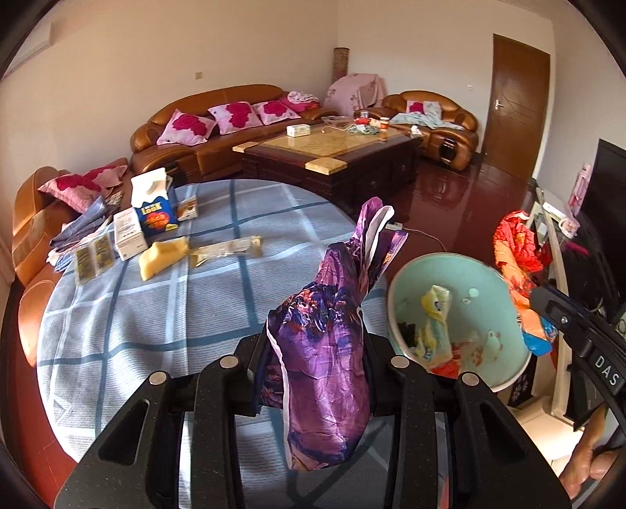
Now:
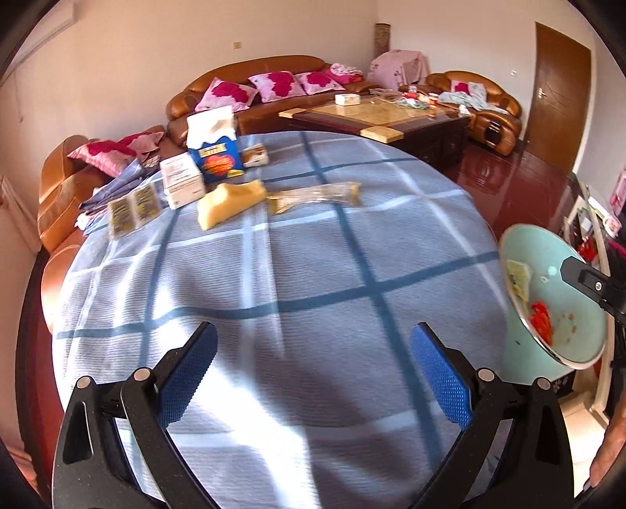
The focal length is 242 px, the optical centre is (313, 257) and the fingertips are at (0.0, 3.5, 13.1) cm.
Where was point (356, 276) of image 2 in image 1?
[244, 319]
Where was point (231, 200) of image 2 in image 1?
[161, 257]
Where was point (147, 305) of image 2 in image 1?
[105, 340]
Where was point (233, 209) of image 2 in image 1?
[164, 263]
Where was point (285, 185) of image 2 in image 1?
[206, 239]
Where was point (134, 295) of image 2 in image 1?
[95, 332]
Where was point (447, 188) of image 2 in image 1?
[343, 231]
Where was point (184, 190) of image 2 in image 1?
[129, 245]
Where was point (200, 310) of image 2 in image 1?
[139, 344]
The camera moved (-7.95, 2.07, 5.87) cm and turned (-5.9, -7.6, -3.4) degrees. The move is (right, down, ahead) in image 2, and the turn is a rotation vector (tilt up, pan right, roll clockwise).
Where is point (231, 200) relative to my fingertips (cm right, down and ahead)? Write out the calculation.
Match in image 1: (161, 257)
Lens distortion: too large to triangulate
Estimated depth: about 25.7 cm
Right of the camera: about -9.3 cm
Down from the camera: about -6.4 cm
Offset = (right, down, depth) - fingertips = (-9.3, -6.4, 25.7) - (0.0, 3.5, 13.1) = (-9.3, -9.9, 12.6) cm
Between the fingers? no
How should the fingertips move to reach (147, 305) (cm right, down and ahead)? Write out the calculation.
Match in image 1: (105, 340)
Lens distortion: too large to triangulate
Estimated depth: about 19.0 cm
Right of the camera: about -16.0 cm
Down from the camera: about 4.6 cm
Offset = (right, down, depth) - fingertips = (-16.0, 4.6, 19.0) - (0.0, 3.5, 13.1) = (-16.0, 1.1, 5.9) cm
Between the fingers? no
